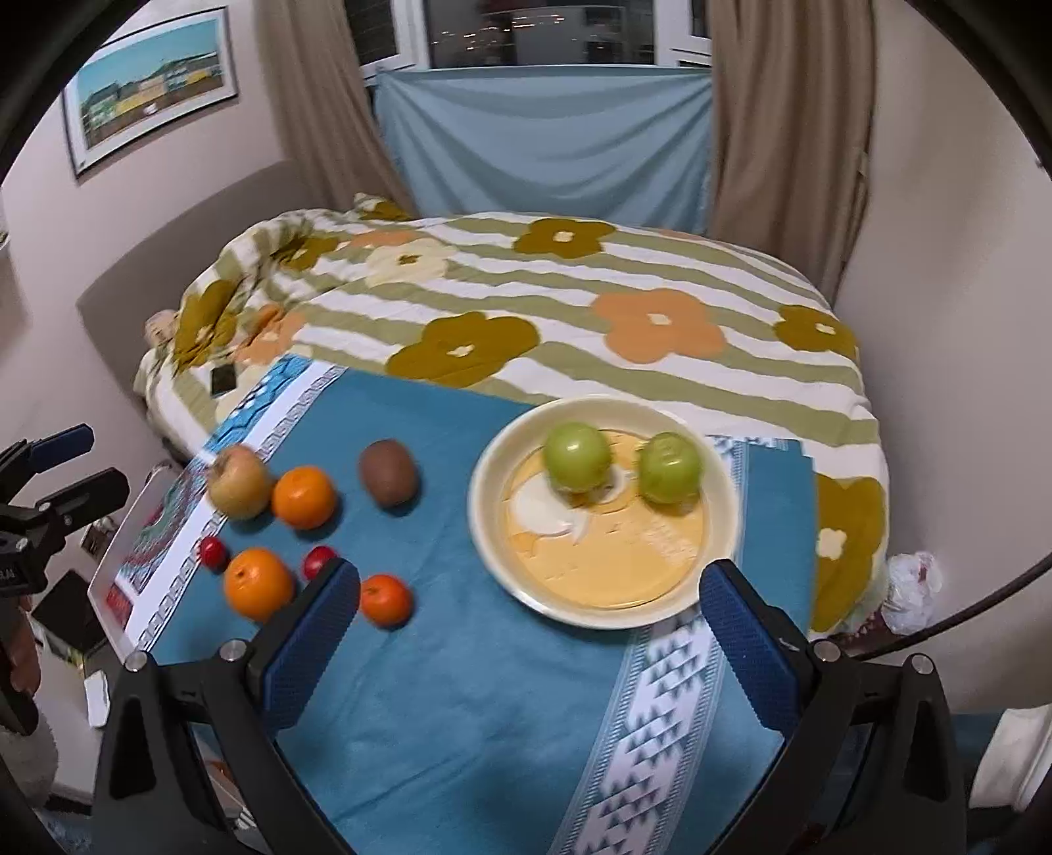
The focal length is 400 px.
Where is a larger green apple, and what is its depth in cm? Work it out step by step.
Pixel: (670, 461)
Endpoints: (670, 432), (670, 504)
Size in the image = 504 - 432 = 72 px
True size: about 5.4 cm
Distance = focal length * true size / size in the image = 400 * 5.4 / 72 = 30.0 cm
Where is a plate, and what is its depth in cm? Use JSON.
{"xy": [509, 449], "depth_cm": 33.0}
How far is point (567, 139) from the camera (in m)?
1.141
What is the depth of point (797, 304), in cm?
81.8
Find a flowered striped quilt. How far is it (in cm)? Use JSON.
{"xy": [520, 307], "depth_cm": 83.0}
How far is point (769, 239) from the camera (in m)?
1.053
